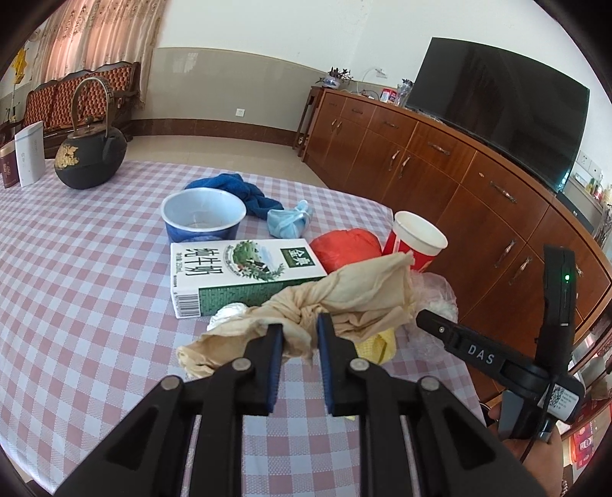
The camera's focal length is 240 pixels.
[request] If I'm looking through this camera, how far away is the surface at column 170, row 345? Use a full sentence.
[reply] The camera depth at the surface at column 170, row 345 is 15.0 centimeters.
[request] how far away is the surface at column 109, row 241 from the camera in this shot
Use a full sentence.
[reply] The camera depth at the surface at column 109, row 241 is 20.2 centimeters.
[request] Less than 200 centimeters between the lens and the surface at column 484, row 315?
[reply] Yes
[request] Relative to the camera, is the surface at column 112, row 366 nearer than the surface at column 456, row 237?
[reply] Yes
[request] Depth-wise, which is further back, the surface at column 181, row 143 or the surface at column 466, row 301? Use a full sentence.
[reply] Ranking the surface at column 181, row 143 and the surface at column 466, row 301 by depth, the farther comes out as the surface at column 181, row 143.
